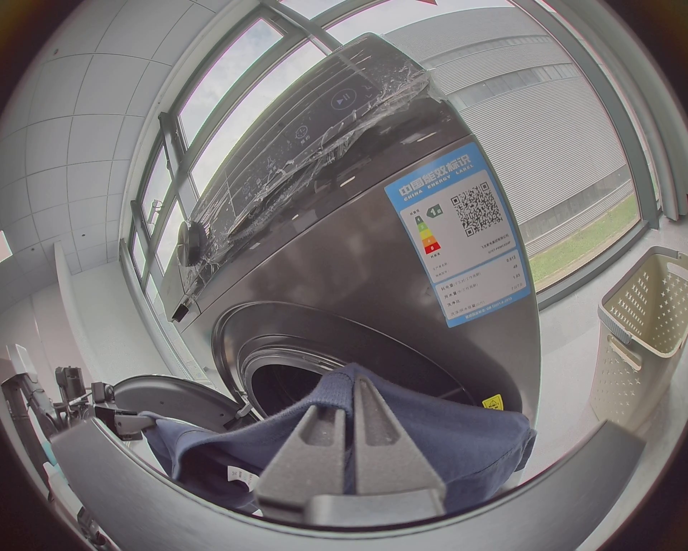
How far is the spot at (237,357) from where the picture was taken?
The camera is 284 mm from the spot at (237,357).
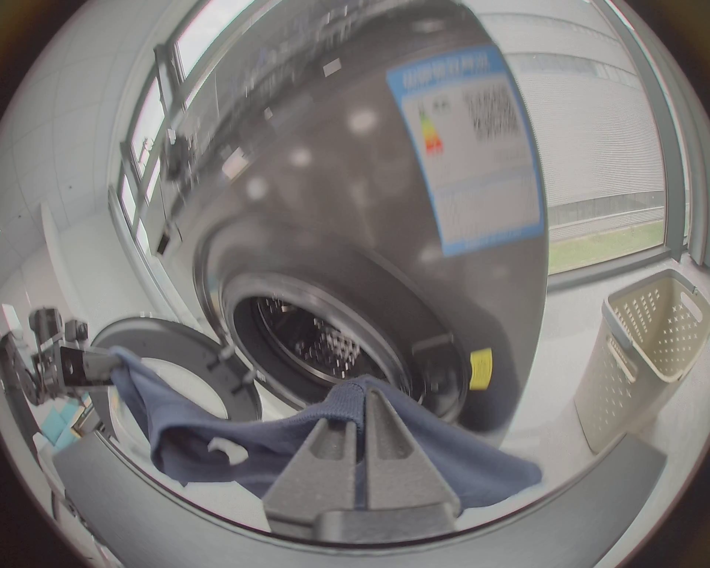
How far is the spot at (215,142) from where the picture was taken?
The camera is 130 mm from the spot at (215,142).
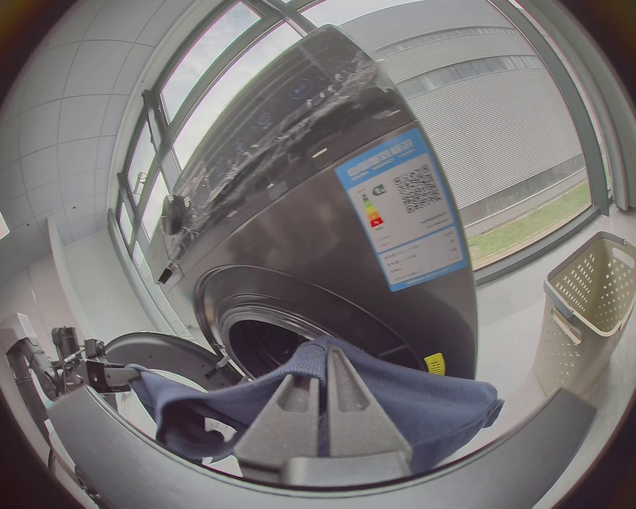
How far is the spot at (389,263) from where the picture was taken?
The camera is 142 mm from the spot at (389,263).
